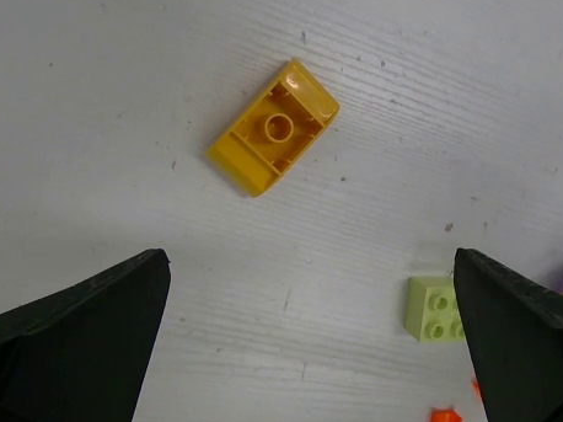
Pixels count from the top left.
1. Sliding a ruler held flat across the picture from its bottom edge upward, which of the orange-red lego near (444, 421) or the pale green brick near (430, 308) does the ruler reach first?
the orange-red lego
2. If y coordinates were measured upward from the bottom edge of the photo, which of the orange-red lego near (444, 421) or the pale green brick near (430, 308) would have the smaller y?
the orange-red lego
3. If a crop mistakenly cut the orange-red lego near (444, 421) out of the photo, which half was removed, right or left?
right
